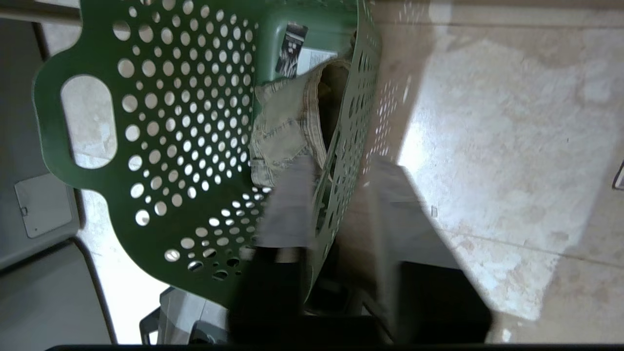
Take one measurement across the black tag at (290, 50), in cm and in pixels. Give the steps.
True span ~ 8.6 cm
Edges: (284, 75), (298, 25)
Span in pixels = sqrt((298 - 284)**2 + (75 - 25)**2) = 52 px
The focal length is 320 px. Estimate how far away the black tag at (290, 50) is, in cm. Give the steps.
Distance from the camera = focal length * true span / span in pixels = 320 * 8.6 / 52 = 52.9 cm
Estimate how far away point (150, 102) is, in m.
0.400
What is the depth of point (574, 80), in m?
0.450
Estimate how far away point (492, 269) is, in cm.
56.4
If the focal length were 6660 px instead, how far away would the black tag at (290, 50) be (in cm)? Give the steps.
Distance from the camera = focal length * true span / span in pixels = 6660 * 8.6 / 52 = 1101.5 cm
